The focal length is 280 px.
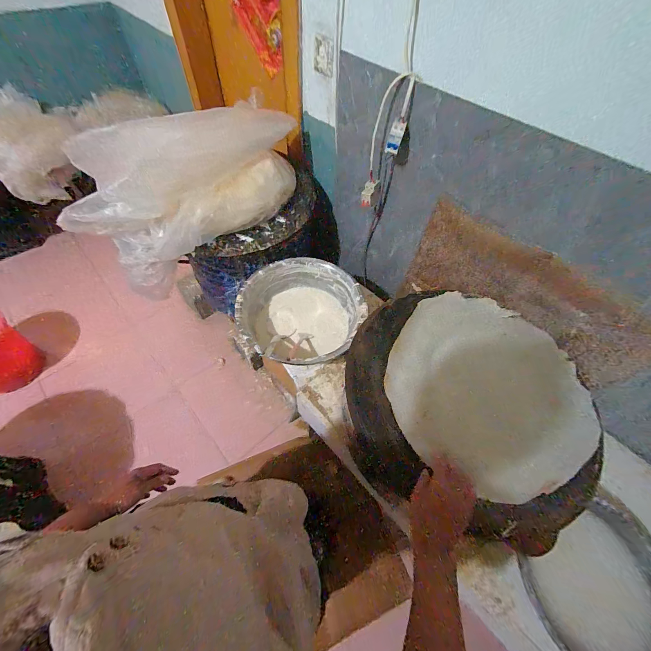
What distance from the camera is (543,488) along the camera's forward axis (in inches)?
19.42

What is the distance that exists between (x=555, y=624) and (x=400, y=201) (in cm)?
111.8

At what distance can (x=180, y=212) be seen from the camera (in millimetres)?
810

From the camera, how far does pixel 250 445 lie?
4.039 feet

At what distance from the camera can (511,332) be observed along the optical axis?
68.5 cm

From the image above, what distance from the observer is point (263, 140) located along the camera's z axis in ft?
3.122

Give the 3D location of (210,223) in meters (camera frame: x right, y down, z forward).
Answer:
(-0.334, -0.295, 0.816)

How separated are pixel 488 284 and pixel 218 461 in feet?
4.057

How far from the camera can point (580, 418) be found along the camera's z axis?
1.863ft

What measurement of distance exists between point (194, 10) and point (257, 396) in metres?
1.596

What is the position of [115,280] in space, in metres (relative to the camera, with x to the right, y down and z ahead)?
(-1.197, -0.255, 1.604)

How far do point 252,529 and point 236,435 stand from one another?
80.9 cm

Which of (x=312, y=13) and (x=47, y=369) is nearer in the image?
(x=312, y=13)

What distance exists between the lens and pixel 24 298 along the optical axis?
1.554 metres

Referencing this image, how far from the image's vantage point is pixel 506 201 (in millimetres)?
767

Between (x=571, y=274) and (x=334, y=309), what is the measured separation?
2.154 feet

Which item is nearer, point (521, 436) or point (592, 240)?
point (521, 436)

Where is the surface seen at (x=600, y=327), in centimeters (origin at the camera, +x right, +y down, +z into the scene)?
(67.8, 0.5, 69.4)

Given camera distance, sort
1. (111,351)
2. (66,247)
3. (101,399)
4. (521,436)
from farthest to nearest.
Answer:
(66,247), (111,351), (101,399), (521,436)

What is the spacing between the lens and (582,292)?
71.4cm

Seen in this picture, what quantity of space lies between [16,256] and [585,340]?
2558mm

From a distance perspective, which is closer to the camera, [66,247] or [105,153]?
[105,153]

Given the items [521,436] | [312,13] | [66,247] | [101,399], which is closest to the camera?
[521,436]
